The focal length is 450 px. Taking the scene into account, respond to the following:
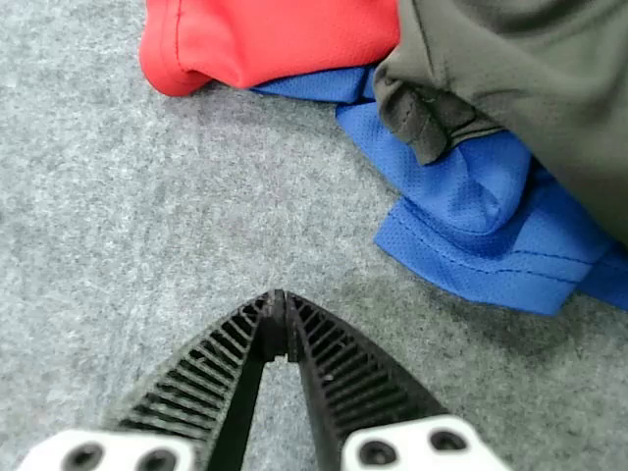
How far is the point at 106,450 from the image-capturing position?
70mm

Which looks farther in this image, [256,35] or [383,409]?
[256,35]

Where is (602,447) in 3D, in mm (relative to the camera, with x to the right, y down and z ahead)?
(83, 60, 123)

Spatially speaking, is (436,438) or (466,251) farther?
(466,251)

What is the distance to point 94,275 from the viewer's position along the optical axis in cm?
15.6

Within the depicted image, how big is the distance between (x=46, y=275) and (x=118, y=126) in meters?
0.06

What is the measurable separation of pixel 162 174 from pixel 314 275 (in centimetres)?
6.7

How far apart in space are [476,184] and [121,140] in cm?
12.5

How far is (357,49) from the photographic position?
133 mm

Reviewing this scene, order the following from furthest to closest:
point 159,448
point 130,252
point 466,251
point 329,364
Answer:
point 130,252, point 466,251, point 329,364, point 159,448

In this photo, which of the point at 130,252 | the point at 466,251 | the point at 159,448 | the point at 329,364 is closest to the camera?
the point at 159,448

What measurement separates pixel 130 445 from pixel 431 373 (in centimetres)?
9.0

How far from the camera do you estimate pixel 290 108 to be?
0.521 ft

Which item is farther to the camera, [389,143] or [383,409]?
[389,143]

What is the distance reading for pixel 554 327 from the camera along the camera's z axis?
13.2 centimetres

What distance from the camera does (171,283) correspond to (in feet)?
0.49

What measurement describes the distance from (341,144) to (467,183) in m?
0.05

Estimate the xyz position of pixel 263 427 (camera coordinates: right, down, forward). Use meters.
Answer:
(-0.012, 0.059, 0.135)

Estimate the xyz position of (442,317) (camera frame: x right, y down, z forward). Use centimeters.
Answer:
(4.2, 2.7, 13.5)

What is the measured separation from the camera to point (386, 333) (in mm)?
137

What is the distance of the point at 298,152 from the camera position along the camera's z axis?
15.5cm

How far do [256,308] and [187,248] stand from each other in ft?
0.15

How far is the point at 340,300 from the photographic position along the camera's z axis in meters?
0.14
